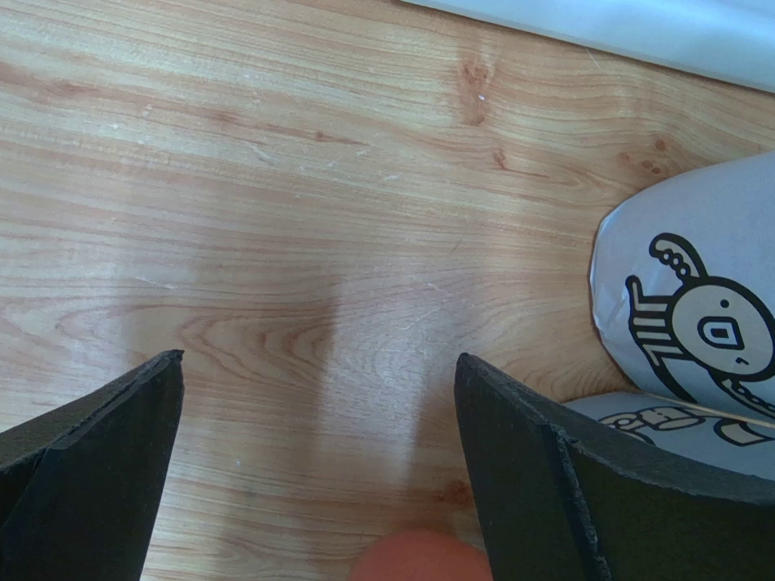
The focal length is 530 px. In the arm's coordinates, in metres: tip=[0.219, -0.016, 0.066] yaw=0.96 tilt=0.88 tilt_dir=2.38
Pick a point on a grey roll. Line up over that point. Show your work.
Grey roll: at (712, 319)
Where the gripper would land: (291, 346)
Offset right in the image ≈ 0.131 m
Offset up in the image ≈ 0.014 m
Image right, in the arm's axes = (cos(yaw), sin(yaw)) = (cos(0.96), sin(0.96)) = (0.574, 0.819)
Image up, in the arm's axes = (-sin(yaw), cos(yaw)) = (-0.819, 0.574)
Move = offset right × image right + offset up × image up = 0.131 × (0.574, 0.819) + 0.014 × (-0.819, 0.574) = (0.064, 0.115) m
New position = tip + move = (0.219, -0.016) + (0.064, 0.115) = (0.283, 0.099) m
Length of the move = √(0.064² + 0.115²) = 0.132 m
Already lined up (within 0.02 m)? 0.132 ≥ 0.02, so no
